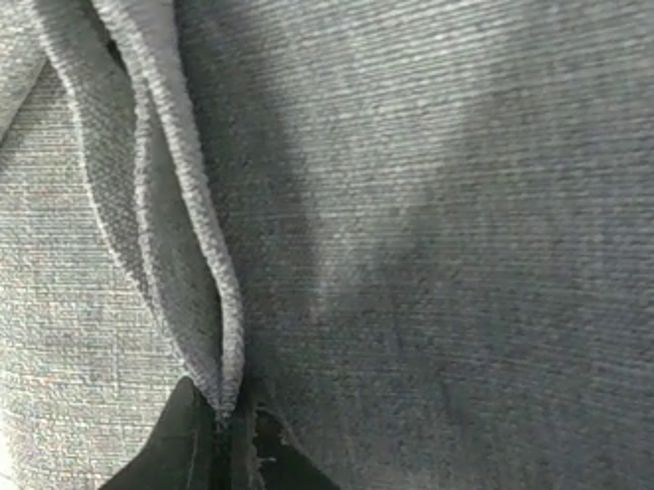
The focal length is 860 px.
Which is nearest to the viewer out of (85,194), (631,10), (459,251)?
(631,10)

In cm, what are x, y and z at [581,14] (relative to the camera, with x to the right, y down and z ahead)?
(2.8, -2.6, 10.1)

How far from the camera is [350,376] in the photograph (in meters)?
0.13

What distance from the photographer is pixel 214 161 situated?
5.44 inches

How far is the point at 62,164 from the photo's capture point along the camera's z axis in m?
0.14

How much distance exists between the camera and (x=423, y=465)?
0.423ft

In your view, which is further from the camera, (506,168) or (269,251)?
(269,251)

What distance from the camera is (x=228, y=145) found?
0.14m

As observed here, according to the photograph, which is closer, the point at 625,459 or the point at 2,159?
the point at 625,459

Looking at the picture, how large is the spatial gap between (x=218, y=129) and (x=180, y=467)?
0.194ft

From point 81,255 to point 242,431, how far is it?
0.05m

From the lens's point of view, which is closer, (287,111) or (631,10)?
(631,10)

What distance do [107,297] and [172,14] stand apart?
52 millimetres

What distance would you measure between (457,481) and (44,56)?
0.302ft

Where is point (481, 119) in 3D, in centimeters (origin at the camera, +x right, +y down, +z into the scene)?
(1.9, -1.6, 11.2)

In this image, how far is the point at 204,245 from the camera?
0.12 meters

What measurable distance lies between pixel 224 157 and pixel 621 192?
6.2 centimetres

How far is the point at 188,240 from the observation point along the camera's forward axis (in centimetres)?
12.9

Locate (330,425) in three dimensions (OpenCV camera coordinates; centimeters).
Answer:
(0.0, 2.9, 13.6)

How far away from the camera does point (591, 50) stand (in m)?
0.10

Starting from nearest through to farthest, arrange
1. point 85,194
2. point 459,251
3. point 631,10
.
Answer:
1. point 631,10
2. point 459,251
3. point 85,194

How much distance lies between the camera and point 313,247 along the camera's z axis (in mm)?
133
